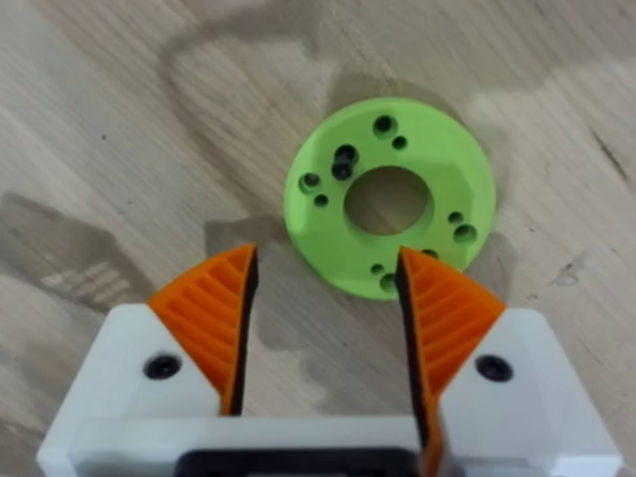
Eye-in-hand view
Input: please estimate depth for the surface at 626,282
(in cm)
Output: I'd estimate 23.6 cm.
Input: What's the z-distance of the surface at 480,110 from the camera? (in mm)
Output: Roughly 207 mm.
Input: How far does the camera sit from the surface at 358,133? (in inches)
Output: Maybe 7.6 in.
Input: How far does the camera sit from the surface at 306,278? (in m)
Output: Maybe 0.242 m.
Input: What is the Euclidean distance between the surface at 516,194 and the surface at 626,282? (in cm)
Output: Best guess: 7.4 cm.
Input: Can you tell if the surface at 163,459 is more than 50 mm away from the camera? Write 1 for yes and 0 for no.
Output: 1
